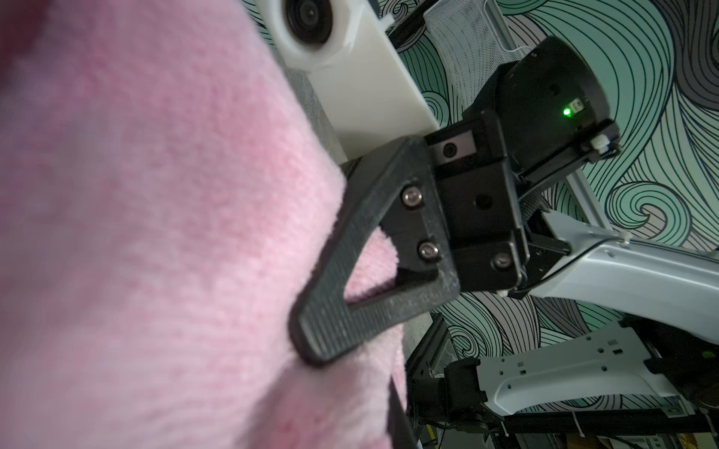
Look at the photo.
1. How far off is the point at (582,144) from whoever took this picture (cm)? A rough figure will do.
15 cm
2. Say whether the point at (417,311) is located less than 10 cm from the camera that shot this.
Yes
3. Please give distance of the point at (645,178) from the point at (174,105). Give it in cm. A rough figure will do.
74 cm
